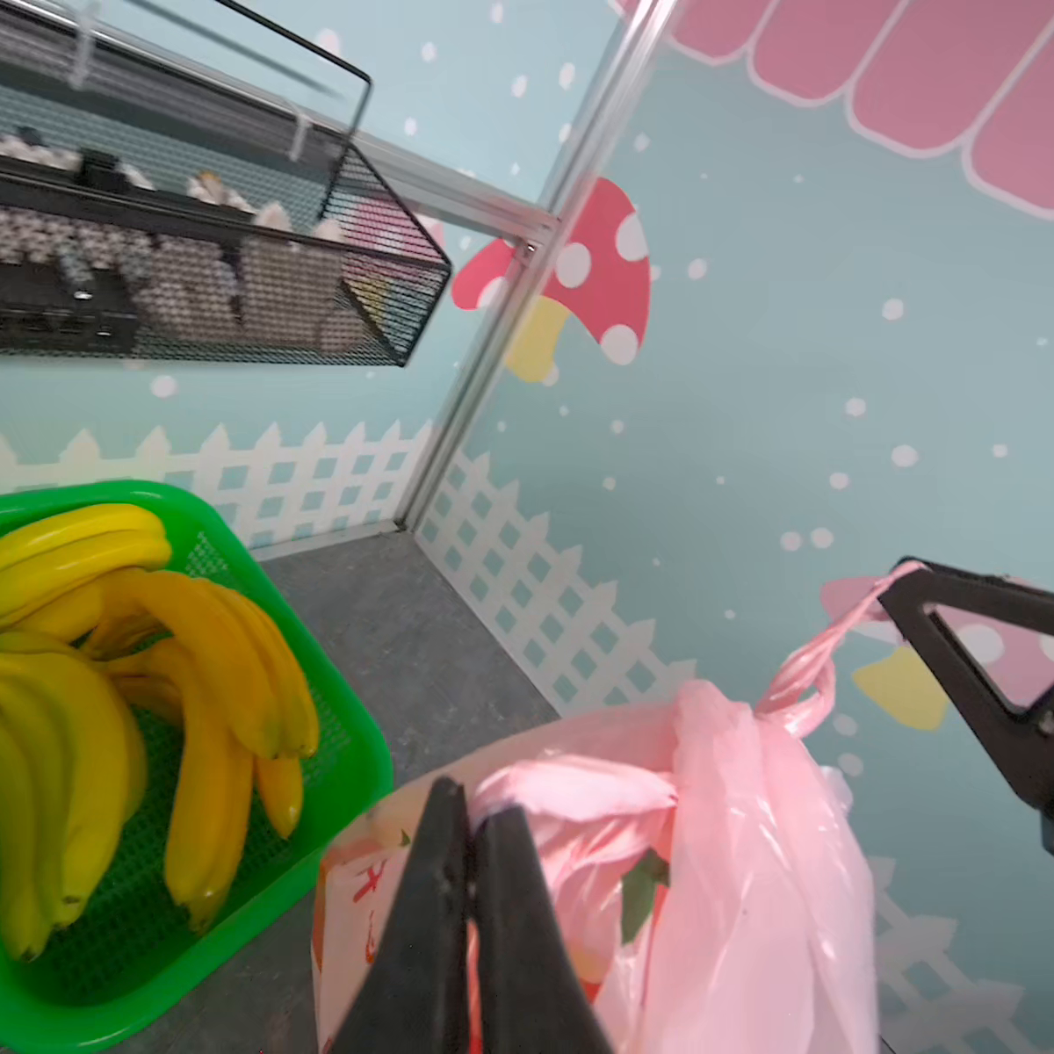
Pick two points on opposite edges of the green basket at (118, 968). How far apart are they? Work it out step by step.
Actual span ≈ 37.2 cm
Edges: (35, 491), (210, 972)
Span in the image = √((210 - 35)² + (972 - 491)²) = 512 px
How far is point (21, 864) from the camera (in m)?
0.354
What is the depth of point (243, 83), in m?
0.395
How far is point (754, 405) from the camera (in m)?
0.599
